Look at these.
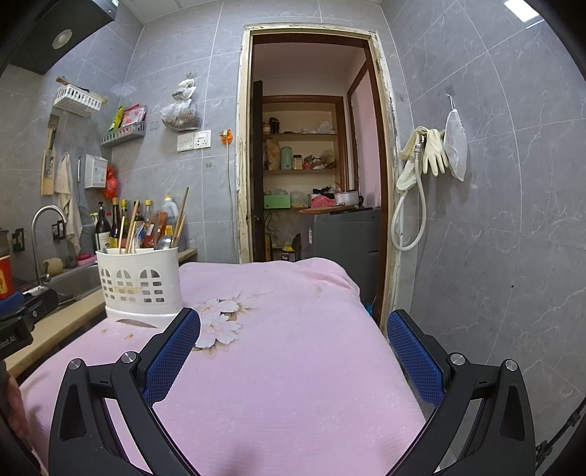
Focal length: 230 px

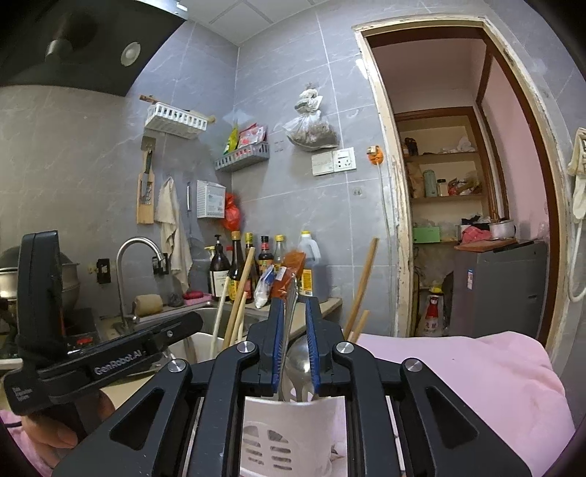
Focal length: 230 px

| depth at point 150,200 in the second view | 70.7 centimetres |
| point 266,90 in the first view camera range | 193.5 centimetres |
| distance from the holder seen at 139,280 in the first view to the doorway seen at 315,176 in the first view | 214.0 centimetres |
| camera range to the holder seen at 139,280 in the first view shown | 29.8 centimetres |
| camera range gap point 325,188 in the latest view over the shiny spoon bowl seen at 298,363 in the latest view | 64.7 centimetres |
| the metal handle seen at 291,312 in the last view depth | 13.2 centimetres |
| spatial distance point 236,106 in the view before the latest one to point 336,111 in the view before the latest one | 152.6 centimetres |
